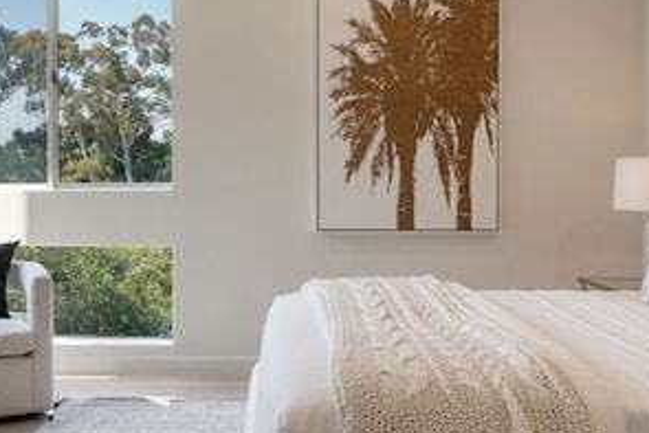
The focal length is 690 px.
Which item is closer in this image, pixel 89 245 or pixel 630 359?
pixel 630 359

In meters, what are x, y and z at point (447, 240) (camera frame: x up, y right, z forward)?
(-0.13, 0.68, 3.96)

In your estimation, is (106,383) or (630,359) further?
(106,383)

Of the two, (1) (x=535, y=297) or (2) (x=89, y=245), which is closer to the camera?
(1) (x=535, y=297)

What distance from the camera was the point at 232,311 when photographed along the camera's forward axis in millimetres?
3902

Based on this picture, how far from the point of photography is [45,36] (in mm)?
3800

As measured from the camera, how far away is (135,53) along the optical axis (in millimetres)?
3850

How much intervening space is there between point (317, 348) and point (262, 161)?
2126 millimetres

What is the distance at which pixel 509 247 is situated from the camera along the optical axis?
3.98 metres

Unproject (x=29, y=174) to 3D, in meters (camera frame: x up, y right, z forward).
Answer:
(0.25, -1.71, 3.86)

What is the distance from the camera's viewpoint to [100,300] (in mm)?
3964

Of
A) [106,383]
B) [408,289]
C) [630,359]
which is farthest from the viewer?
[106,383]

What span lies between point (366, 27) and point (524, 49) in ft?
2.99

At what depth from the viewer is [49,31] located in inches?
149

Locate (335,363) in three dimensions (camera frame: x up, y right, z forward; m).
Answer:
(-0.34, 0.02, 1.65)

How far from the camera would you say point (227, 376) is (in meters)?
3.91

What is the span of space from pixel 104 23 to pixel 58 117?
61 cm

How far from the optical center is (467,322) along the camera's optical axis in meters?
2.10

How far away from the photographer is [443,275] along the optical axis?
3959mm

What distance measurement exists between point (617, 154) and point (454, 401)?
2924 millimetres

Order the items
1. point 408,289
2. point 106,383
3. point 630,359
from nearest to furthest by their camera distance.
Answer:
point 630,359
point 408,289
point 106,383

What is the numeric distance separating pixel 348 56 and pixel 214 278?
1448mm

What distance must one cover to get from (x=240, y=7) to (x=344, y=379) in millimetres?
2728
